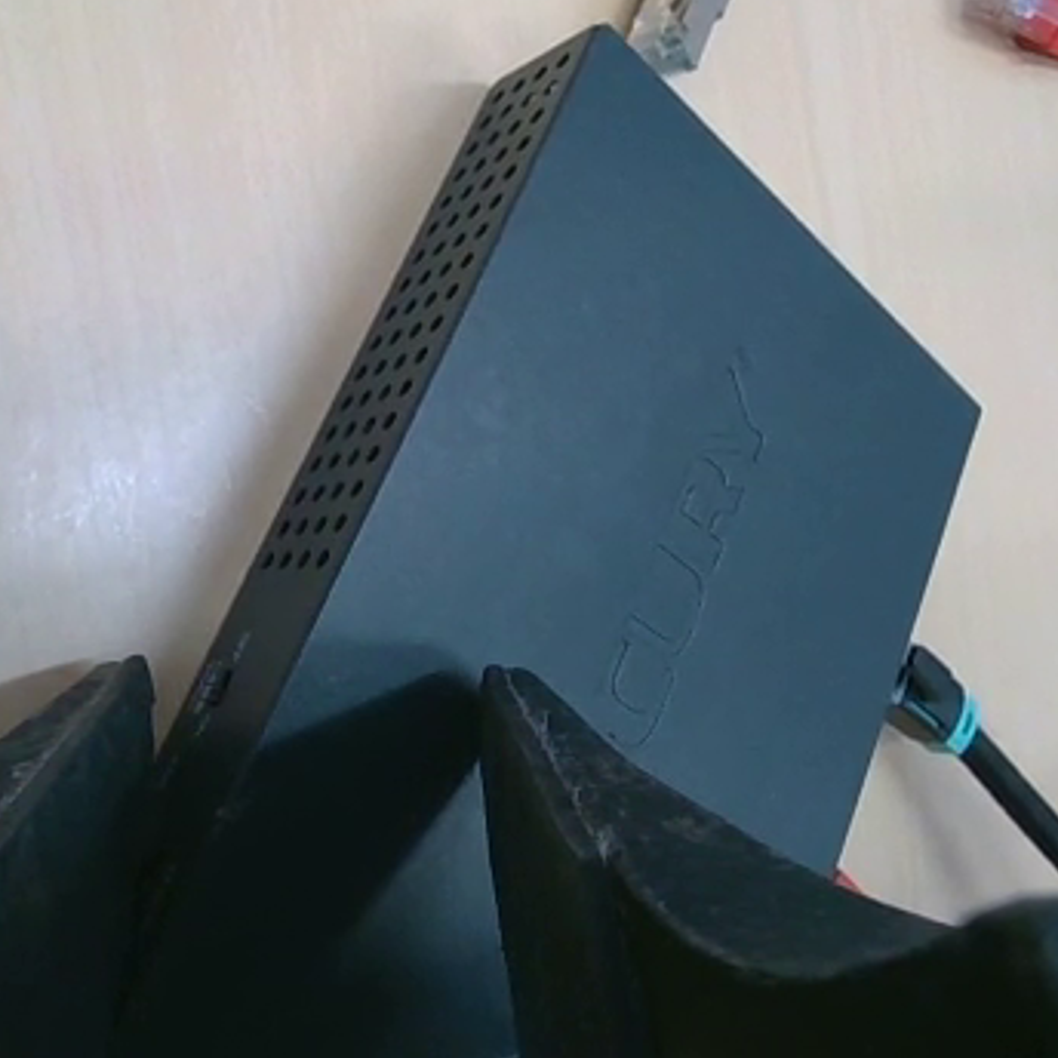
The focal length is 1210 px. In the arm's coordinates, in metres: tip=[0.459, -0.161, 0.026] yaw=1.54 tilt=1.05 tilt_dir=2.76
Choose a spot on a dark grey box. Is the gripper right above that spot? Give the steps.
Dark grey box: at (632, 456)
Where the gripper would land: (315, 689)
Offset right in the picture ≈ 0.041 m
Offset up in the picture ≈ 0.030 m
Picture right, in the arm's axes = (cos(yaw), sin(yaw)) = (cos(1.54), sin(1.54)) = (0.031, 1.000)
Picture up, in the arm's axes = (-sin(yaw), cos(yaw)) = (-1.000, 0.031)
Move = offset right * picture right + offset up * picture up = 0.041 * (0.031, 1.000) + 0.030 * (-1.000, 0.031) = (-0.029, 0.042) m
Goal = tip + move = (0.459, -0.161) + (-0.029, 0.042) = (0.430, -0.119) m
Length of the move = sqrt((-0.029)^2 + 0.042^2) = 0.051 m
Lined up (within 0.02 m)? 0.051 >= 0.02, so no
